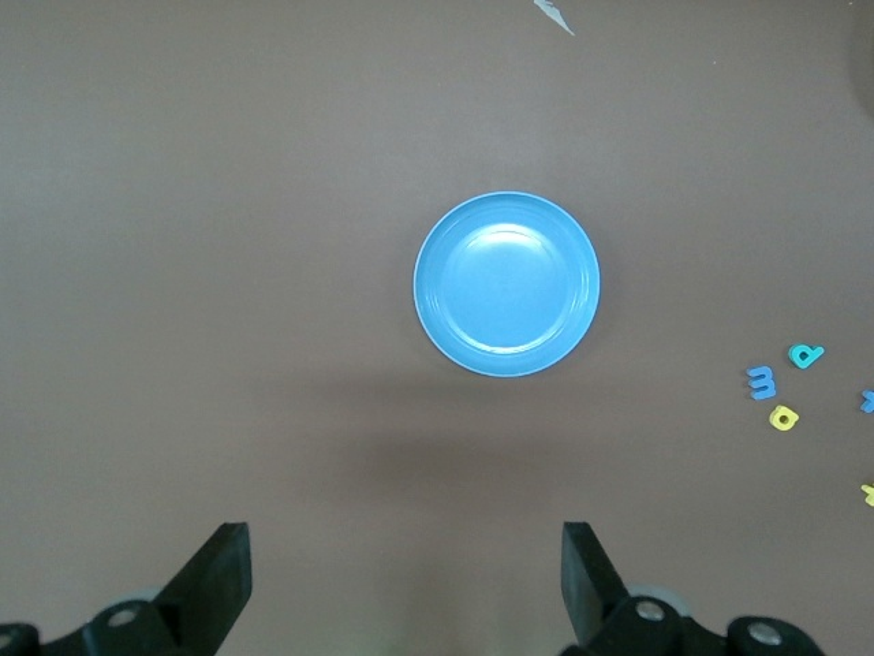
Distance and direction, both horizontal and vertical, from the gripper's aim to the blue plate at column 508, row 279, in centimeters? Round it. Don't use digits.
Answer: eight centimetres to the right, then nine centimetres up
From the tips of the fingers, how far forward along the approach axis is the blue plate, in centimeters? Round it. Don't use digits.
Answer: forty-three centimetres
